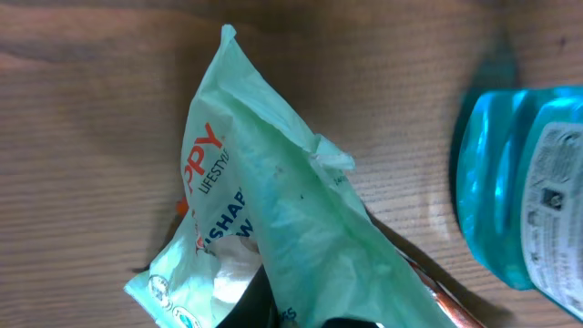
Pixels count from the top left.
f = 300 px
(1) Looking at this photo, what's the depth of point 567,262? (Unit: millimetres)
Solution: approx. 84 millimetres
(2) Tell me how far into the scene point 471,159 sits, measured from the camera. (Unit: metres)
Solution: approx. 0.124 metres
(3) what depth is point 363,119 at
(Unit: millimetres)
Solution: approx. 128 millimetres
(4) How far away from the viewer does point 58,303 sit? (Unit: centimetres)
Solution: approx. 13.5 centimetres
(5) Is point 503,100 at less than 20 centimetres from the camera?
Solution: yes
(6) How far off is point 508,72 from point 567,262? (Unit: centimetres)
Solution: approx. 8.3 centimetres
